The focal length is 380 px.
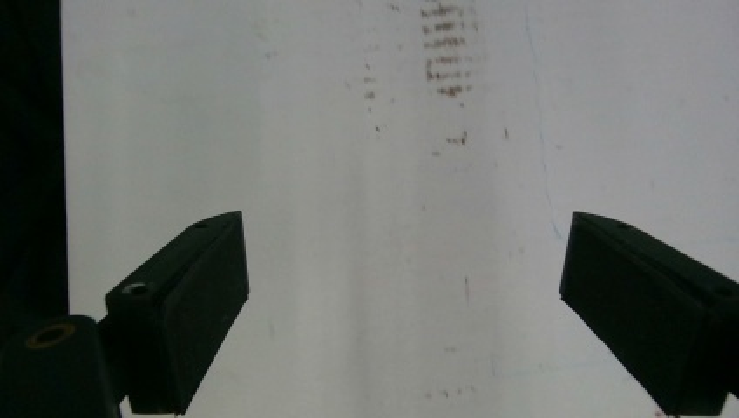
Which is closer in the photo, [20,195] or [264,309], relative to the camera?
[264,309]

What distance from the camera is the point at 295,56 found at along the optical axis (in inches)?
9.50

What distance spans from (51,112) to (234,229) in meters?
0.357

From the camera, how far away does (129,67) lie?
9.01 inches

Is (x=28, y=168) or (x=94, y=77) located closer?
(x=94, y=77)

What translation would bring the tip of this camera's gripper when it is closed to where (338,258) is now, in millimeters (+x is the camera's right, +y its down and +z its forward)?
(-27, 25, 124)

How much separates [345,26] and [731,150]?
293 mm

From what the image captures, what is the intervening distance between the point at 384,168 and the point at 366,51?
78 mm

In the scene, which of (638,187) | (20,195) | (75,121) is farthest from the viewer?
(20,195)

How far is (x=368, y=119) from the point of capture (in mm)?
245

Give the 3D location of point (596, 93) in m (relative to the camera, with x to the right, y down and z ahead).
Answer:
(0.162, -0.082, 0.266)

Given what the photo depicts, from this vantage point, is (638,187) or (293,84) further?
(638,187)

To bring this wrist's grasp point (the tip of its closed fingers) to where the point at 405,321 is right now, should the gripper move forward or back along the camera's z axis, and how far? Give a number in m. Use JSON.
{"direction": "forward", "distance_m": 0.126}

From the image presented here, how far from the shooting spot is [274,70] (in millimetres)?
239

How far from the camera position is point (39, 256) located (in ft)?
0.983

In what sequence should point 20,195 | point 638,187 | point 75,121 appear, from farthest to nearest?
point 20,195 > point 638,187 > point 75,121

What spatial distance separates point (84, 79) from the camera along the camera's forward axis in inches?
8.87

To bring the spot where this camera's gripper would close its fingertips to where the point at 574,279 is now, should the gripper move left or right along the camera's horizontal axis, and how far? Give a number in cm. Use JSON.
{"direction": "right", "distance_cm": 4.2}

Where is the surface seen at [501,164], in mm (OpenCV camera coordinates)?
(89, -29, 254)

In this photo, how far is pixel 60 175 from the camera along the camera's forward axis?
32.5 centimetres

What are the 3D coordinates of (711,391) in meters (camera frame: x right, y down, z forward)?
(0.059, 0.031, 0.065)

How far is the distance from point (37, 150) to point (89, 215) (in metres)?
0.172

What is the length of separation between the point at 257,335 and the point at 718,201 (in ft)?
1.097

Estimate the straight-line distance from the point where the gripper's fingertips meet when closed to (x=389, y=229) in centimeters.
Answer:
12.9

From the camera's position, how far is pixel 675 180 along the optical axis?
270 millimetres

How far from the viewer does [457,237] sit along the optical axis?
0.809 ft
